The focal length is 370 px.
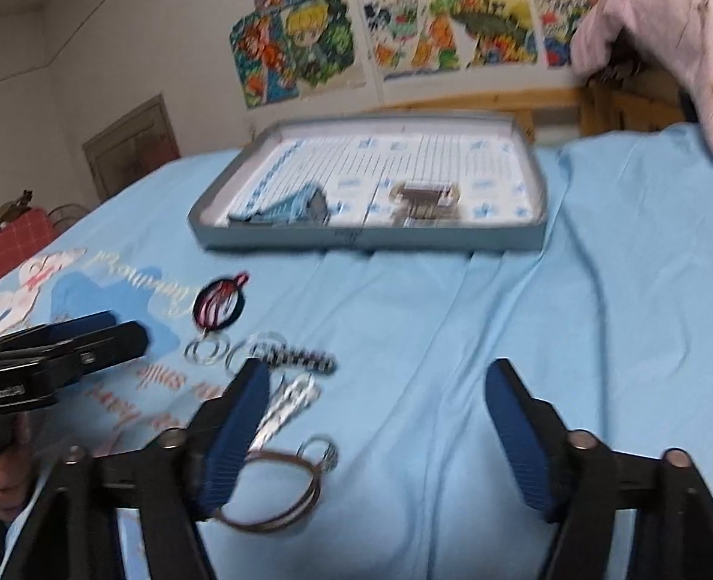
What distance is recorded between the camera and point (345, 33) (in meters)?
1.012

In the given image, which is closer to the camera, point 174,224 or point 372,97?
point 174,224

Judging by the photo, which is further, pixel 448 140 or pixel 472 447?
pixel 448 140

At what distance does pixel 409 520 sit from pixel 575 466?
87 mm

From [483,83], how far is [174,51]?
1.296m

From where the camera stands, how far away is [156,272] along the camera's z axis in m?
0.363

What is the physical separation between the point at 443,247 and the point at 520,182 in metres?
0.145

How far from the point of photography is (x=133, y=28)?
1207 mm

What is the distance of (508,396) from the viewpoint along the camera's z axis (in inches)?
3.68

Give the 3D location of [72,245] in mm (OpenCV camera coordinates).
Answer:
(-436, -59, 438)

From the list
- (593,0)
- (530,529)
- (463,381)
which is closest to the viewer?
(530,529)

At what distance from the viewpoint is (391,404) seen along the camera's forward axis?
18.9cm

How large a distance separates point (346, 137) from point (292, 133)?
87 millimetres

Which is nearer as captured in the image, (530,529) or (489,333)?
(530,529)

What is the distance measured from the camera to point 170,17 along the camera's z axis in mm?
1133

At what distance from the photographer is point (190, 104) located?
1.358 metres

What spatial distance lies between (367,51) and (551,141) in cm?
66.3

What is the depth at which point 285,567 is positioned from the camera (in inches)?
4.71

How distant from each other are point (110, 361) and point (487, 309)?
0.218 metres

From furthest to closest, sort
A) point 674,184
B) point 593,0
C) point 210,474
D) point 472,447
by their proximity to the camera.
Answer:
point 593,0
point 674,184
point 472,447
point 210,474

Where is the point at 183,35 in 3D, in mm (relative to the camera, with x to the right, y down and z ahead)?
(-760, -1067, 1173)

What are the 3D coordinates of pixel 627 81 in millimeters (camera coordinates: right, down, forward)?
(662, -503, 611)

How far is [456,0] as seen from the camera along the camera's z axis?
2.751 ft
